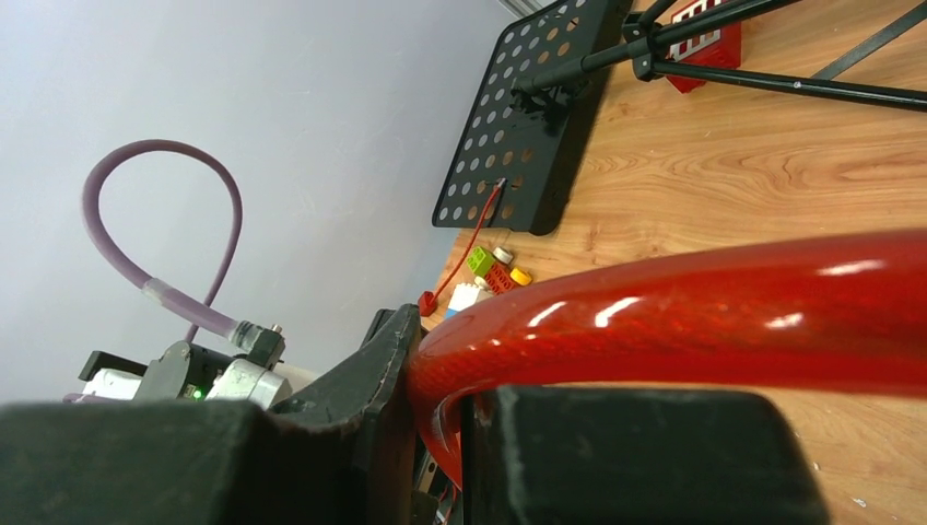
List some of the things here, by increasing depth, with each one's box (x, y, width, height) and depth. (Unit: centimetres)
- black tripod: [513, 0, 414, 112]; 46.5 cm
- red toy block: [667, 0, 74, 94]; 47.0 cm
- red toy block: [484, 261, 34, 34]; 62.6 cm
- black perforated metal plate: [432, 0, 200, 235]; 63.2 cm
- green toy block: [467, 247, 28, 31]; 64.7 cm

